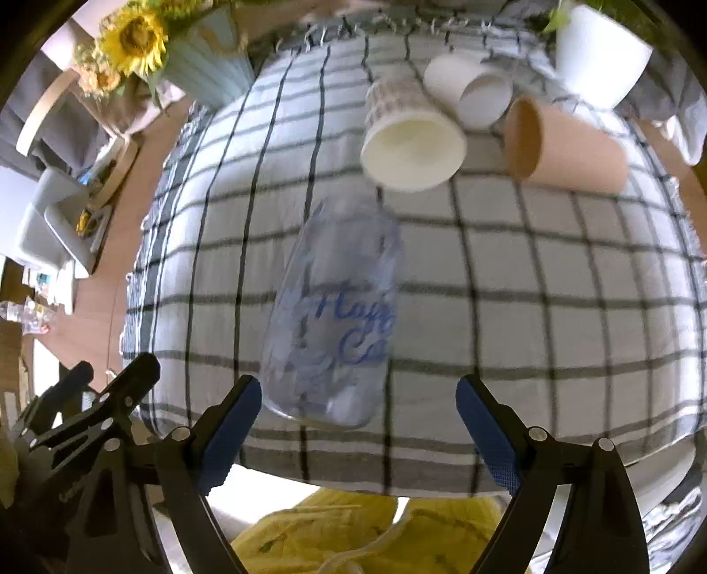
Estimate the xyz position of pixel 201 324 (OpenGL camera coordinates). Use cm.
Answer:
(-13.8, -1.9, -21.4)

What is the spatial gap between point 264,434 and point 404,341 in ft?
0.42

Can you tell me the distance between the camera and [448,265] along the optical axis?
0.18 meters

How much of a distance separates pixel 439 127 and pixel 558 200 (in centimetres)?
12.6

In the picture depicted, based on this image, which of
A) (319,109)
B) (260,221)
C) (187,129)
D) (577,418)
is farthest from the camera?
(187,129)

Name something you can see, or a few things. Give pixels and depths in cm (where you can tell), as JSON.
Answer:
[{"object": "tan cup", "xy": [561, 148], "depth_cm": 12.3}, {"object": "sunflower vase", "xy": [199, 62]}, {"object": "white plant pot", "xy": [601, 53]}, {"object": "patterned paper cup", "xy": [411, 141], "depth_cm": 15.4}, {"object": "checked cloth", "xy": [553, 274], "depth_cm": 16.3}, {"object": "white cup", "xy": [473, 91], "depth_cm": 16.0}]

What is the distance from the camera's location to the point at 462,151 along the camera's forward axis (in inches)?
6.28

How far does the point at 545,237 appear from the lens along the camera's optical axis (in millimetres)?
170

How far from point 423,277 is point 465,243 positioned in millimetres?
41

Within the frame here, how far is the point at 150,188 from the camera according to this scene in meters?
0.30

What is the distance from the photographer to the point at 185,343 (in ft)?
0.70

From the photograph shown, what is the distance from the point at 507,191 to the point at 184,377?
324mm

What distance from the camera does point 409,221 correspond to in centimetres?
19.5

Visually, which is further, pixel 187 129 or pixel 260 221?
pixel 187 129

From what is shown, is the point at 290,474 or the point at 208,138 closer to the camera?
the point at 290,474

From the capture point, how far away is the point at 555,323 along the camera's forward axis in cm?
15.6

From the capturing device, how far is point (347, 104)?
240mm

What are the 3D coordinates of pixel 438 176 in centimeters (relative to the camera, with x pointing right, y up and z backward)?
(6.1, 9.7, -18.6)
